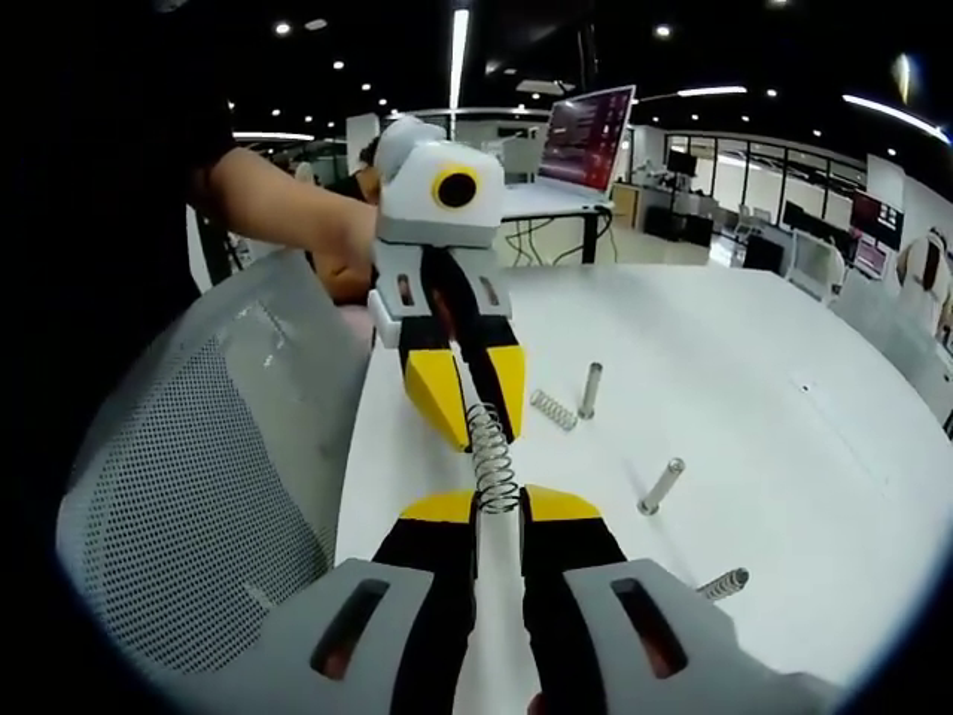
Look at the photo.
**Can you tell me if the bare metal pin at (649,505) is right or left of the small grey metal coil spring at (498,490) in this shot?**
right

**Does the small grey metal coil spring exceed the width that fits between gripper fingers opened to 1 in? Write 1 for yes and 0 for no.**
0

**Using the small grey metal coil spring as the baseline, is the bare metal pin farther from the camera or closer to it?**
farther

